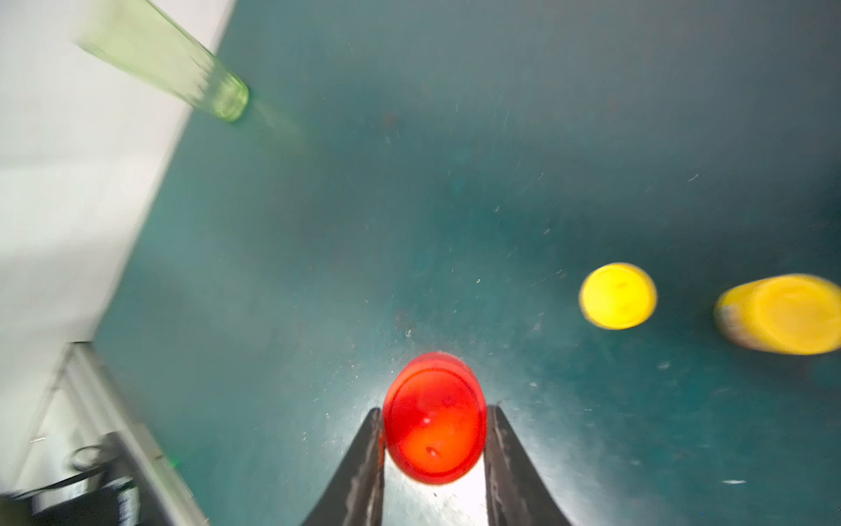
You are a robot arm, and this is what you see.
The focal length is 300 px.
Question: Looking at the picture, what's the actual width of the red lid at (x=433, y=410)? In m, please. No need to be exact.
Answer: 0.03 m

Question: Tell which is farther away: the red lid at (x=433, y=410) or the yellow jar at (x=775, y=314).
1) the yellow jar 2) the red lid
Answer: 1) the yellow jar

